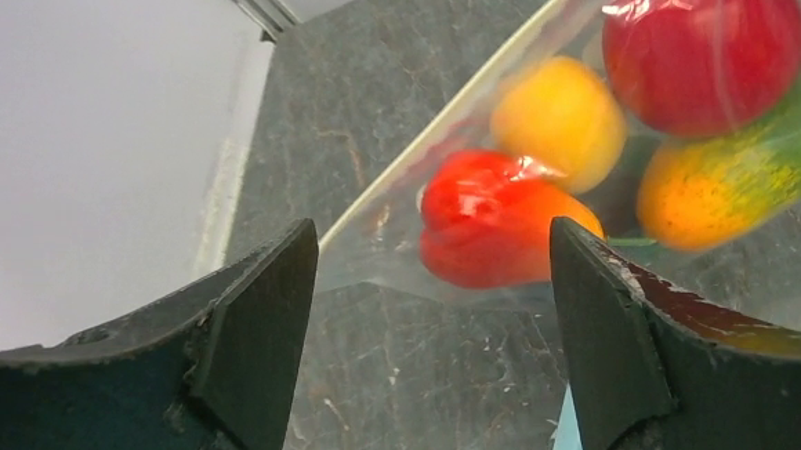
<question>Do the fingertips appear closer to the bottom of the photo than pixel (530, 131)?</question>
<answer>yes</answer>
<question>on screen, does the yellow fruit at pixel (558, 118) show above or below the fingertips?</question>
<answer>above</answer>
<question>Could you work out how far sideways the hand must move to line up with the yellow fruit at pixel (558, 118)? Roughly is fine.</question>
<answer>right: 0.06 meters</answer>
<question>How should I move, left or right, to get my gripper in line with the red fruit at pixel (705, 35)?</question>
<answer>right</answer>
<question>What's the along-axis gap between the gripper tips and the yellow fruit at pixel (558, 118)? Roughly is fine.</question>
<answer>0.08 meters</answer>
